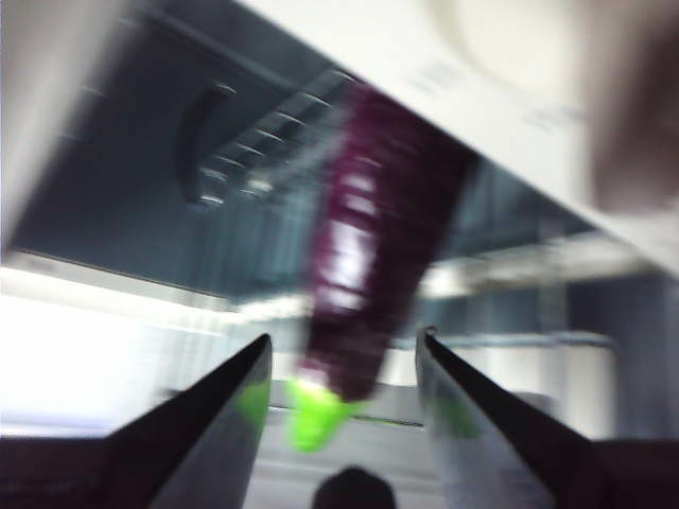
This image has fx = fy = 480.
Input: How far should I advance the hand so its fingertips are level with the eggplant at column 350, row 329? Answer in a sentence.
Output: Only counting the approach direction, the eggplant at column 350, row 329 is forward of the fingertip plane by 0.7 centimetres.
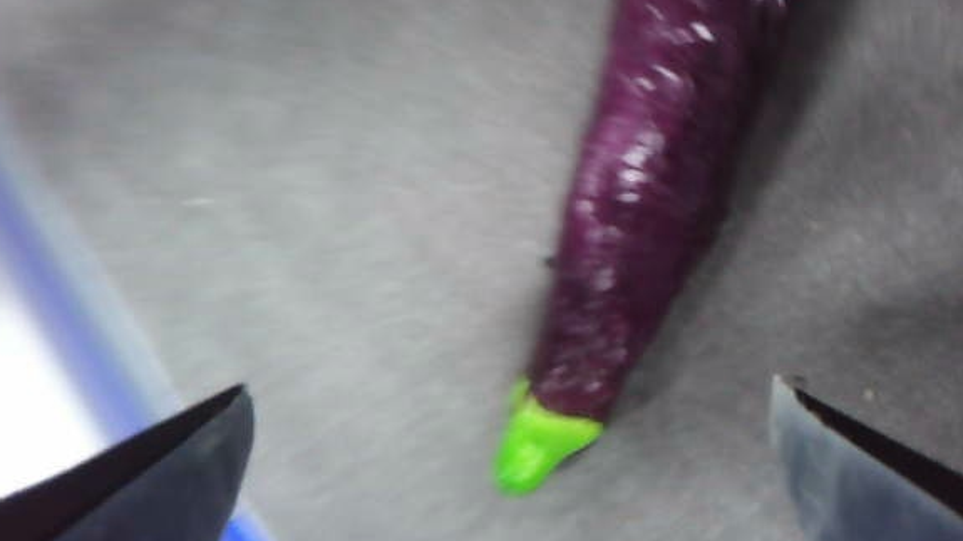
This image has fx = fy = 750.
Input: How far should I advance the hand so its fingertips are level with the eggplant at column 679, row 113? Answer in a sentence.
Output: Only counting the approach direction, the eggplant at column 679, row 113 is forward of the fingertip plane by 3.6 centimetres.
